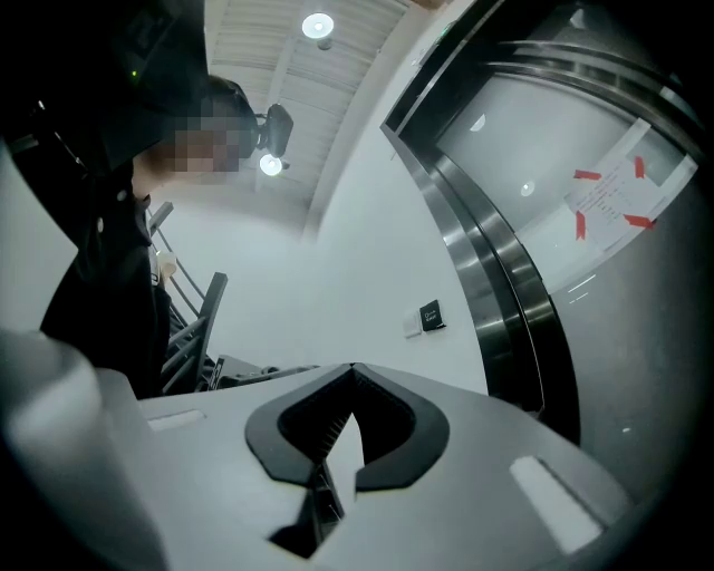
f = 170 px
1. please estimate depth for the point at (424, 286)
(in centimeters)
Close to 63.4 centimeters.
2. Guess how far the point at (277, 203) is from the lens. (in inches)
Maybe 182.6 inches.
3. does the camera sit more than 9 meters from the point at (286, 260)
No.
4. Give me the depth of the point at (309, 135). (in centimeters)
Close to 334.6 centimeters.
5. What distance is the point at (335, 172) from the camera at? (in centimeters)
I'd estimate 383.0 centimeters.
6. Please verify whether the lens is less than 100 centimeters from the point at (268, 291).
No.
